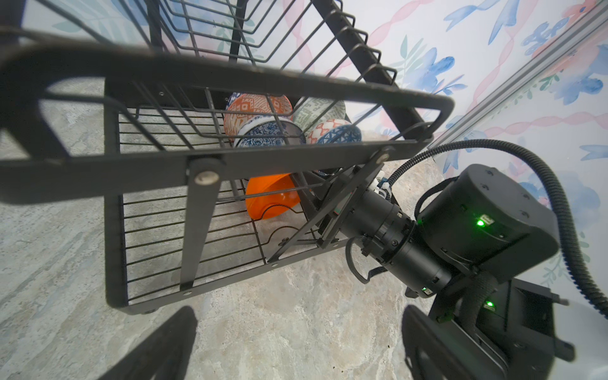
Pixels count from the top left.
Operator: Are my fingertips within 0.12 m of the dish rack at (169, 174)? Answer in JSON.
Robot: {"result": true}
